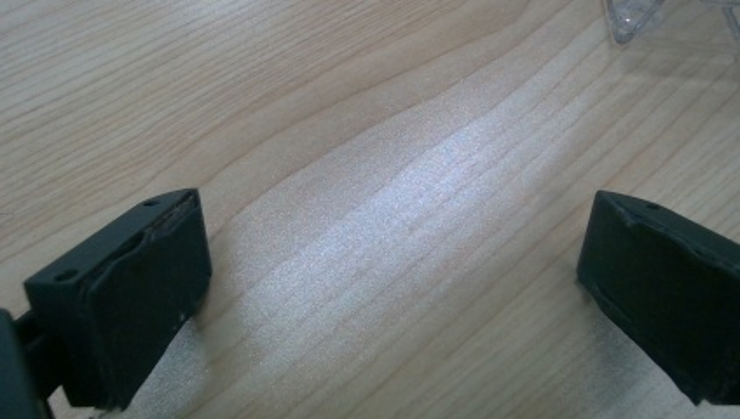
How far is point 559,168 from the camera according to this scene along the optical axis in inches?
4.31

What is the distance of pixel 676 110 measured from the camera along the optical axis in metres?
0.118

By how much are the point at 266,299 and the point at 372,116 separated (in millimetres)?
61

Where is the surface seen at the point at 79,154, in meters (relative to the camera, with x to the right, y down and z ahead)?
(-0.084, -0.016, 0.108)

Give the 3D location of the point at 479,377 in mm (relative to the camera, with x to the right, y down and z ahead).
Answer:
(25, 39, 88)

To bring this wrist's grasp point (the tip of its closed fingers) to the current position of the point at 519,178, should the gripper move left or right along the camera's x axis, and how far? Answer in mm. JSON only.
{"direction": "right", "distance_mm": 33}

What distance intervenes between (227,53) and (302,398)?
0.348 ft

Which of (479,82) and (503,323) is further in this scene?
(479,82)

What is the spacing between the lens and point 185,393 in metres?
0.086

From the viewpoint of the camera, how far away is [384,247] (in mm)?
100

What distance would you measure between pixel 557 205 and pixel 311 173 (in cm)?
6.9

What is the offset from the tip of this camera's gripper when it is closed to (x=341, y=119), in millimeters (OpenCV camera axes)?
(-19, -29, 3)

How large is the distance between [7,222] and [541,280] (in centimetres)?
14.1

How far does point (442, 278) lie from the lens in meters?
0.097

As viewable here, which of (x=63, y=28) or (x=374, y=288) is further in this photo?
(x=63, y=28)

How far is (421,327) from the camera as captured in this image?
0.092 metres

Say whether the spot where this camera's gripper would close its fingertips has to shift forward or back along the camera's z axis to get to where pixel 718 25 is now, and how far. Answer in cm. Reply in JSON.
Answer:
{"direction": "forward", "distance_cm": 2.1}

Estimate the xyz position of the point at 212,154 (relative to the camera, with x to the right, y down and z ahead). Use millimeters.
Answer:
(-46, -16, 109)

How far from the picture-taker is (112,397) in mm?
58

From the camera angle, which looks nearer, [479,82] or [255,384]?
[255,384]

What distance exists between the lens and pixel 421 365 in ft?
0.291

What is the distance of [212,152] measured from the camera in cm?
10.9

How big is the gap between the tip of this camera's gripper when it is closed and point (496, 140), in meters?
0.036

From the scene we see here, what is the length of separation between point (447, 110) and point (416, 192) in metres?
0.030
